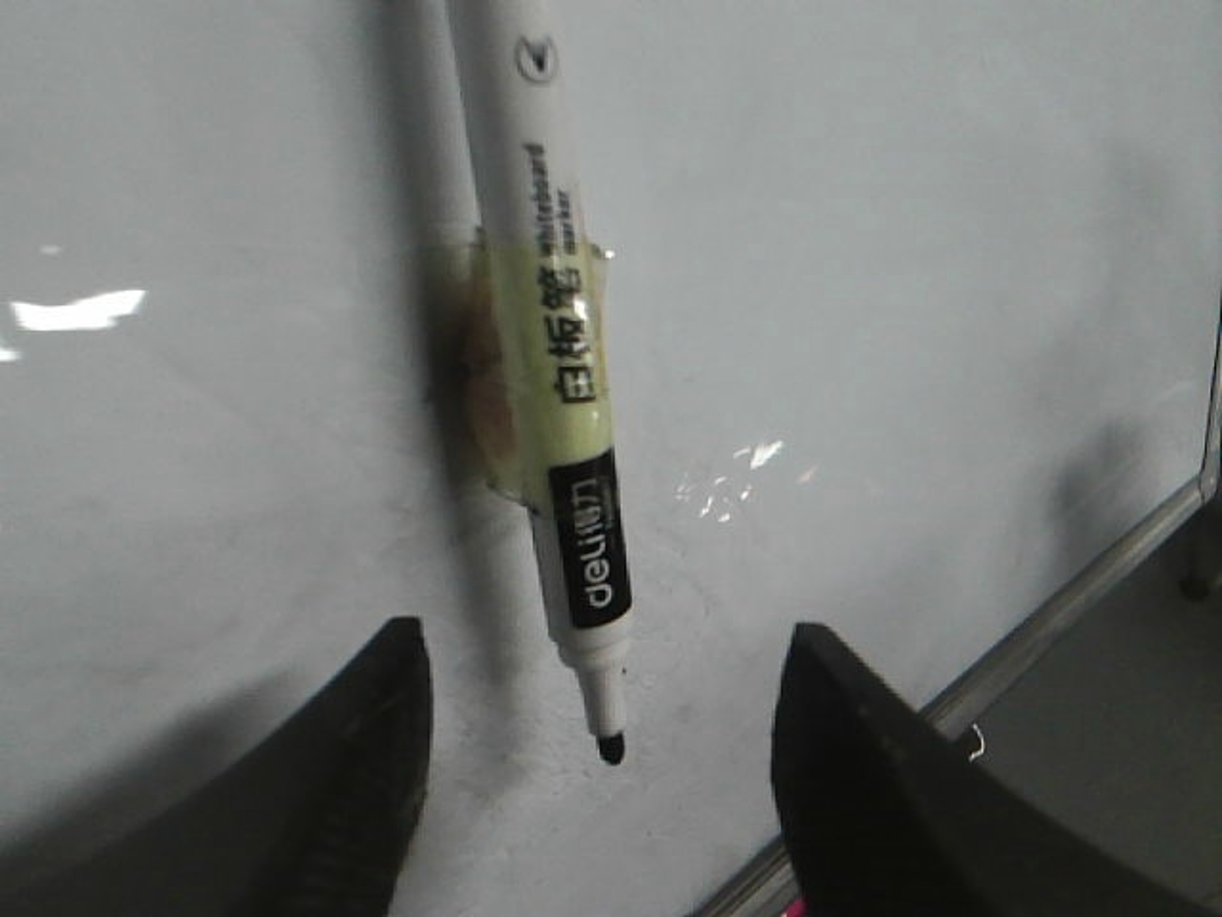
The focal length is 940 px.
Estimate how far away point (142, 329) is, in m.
0.116
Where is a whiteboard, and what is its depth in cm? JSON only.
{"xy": [913, 237], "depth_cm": 26.1}
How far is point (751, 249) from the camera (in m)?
0.208
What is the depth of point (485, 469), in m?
0.157
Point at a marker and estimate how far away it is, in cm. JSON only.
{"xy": [506, 48], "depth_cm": 11.6}
